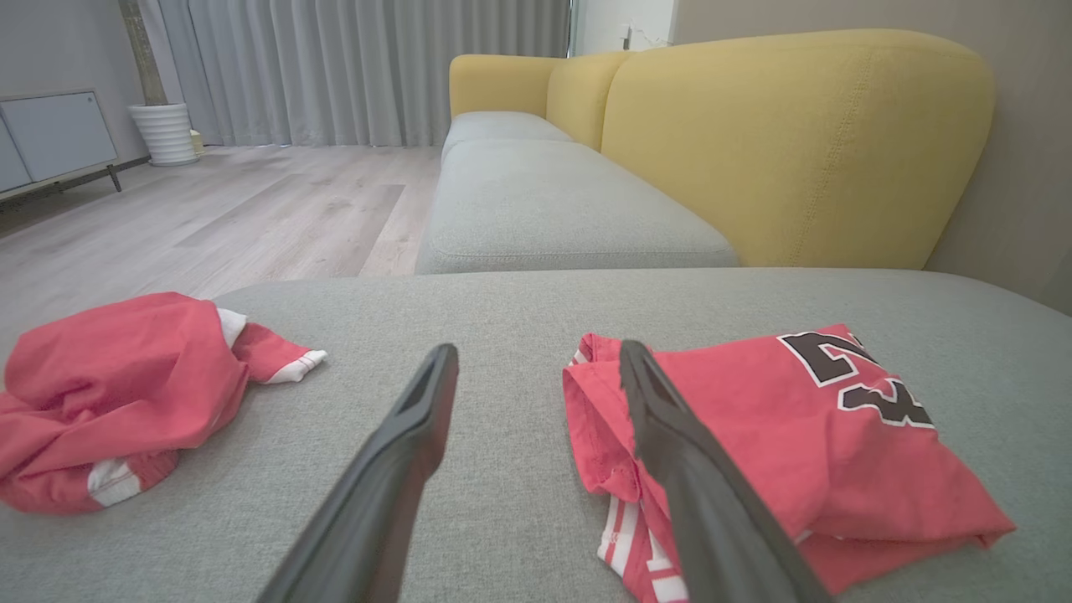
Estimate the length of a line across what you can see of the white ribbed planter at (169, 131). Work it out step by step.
Actual size ≈ 28.9 cm
Edge pixels: (143, 138), (190, 127)
Apparent size = √((190 - 143)² + (138 - 127)²) = 48 px
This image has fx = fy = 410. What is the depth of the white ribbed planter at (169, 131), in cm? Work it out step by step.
Distance from the camera = focal length · actual size / apparent size = 410 · 28.9 / 48 = 246.9 cm
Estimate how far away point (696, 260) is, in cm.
68.8
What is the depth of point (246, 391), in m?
0.290
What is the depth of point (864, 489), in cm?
19.6
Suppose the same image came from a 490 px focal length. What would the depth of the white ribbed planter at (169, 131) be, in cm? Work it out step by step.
Distance from the camera = focal length · actual size / apparent size = 490 · 28.9 / 48 = 295.0 cm
